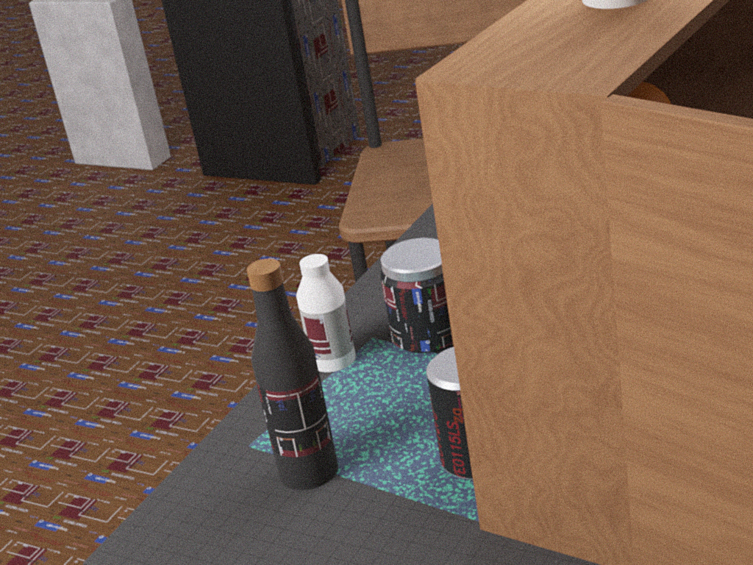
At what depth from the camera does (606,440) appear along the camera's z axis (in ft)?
3.30

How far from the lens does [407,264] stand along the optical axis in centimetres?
137.4

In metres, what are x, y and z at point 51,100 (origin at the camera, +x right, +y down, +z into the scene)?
(-1.227, -0.688, 4.797)

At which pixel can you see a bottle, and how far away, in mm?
(289,385), 1171 mm

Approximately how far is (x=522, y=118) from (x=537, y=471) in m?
0.32

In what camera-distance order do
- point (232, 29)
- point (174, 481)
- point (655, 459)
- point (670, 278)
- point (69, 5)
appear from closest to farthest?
point (670, 278), point (655, 459), point (174, 481), point (232, 29), point (69, 5)

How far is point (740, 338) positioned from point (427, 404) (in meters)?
0.51

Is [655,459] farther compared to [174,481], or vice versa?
[174,481]

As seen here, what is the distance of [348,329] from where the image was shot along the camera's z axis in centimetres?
140.1

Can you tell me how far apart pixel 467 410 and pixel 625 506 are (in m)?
0.15

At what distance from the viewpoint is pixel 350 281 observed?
3.18 m

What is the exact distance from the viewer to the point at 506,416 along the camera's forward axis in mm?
1053

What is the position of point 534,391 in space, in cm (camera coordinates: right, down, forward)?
(12.7, 8.7, 102.2)

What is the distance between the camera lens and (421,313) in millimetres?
1380

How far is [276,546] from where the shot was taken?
1162 mm

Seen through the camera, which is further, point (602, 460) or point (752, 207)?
point (602, 460)

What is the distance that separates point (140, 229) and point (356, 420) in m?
2.43

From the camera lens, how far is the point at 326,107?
12.524 feet
